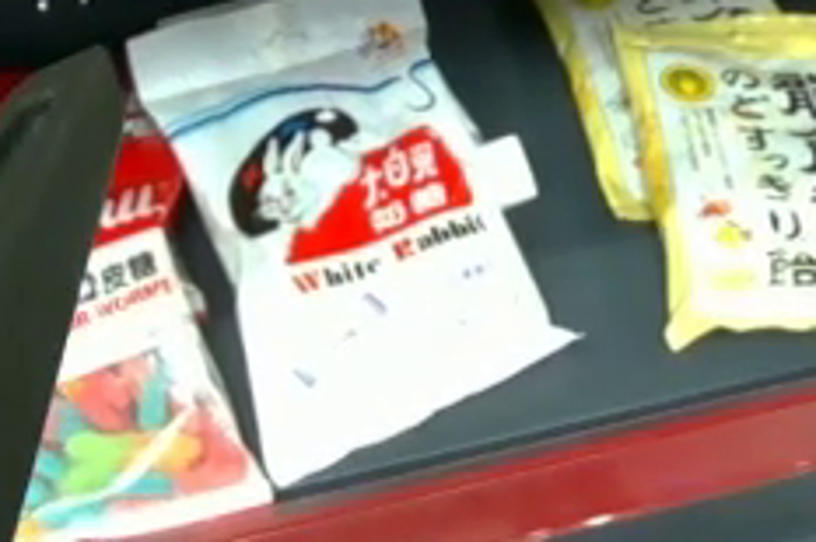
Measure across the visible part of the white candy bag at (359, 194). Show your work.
Physical span ≈ 12.3 cm
Edges: (219, 257), (478, 142)
Apparent span = √((478 − 219)² + (257 − 142)²) = 283 px
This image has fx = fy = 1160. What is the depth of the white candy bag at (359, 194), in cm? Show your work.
Depth = focal length × physical span ÷ apparent span = 1160 × 12.3 ÷ 283 = 50.4 cm
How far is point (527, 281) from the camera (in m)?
0.496
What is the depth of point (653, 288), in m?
0.517
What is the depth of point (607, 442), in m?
0.477
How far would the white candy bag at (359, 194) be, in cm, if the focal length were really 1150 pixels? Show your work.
Depth = focal length × physical span ÷ apparent span = 1150 × 12.3 ÷ 283 = 50.0 cm
